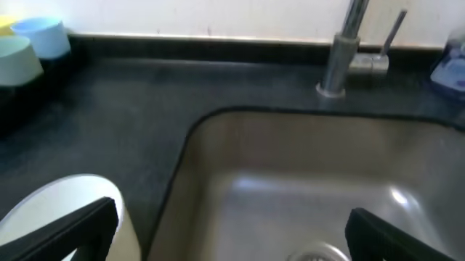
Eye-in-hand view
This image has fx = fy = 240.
Listing the soap bottle located at (447, 72) and the faucet located at (349, 61) by position from left to right, someone accidentally reversed the order. Which ended up last, the faucet located at (349, 61) or the soap bottle located at (447, 72)?
the faucet
If every pixel's x is replaced by image width minus x, does the faucet located at (349, 61) then sit to the left or right of the soap bottle located at (447, 72)?
right
